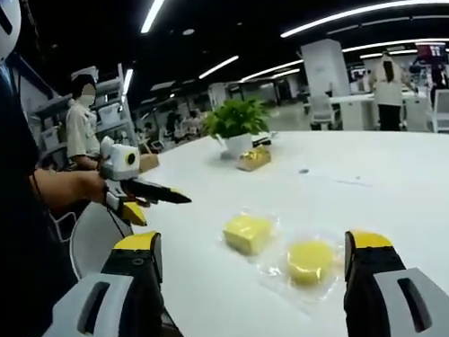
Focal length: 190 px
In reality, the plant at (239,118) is 183 mm wide.
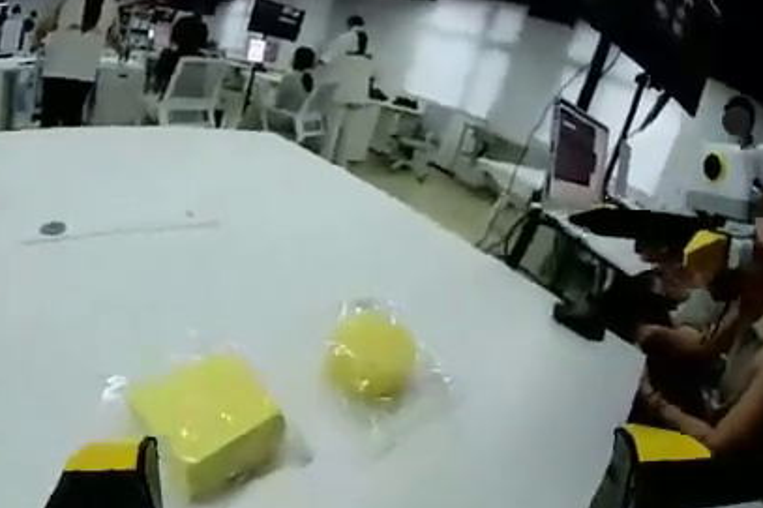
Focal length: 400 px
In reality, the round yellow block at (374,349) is 75 mm wide.
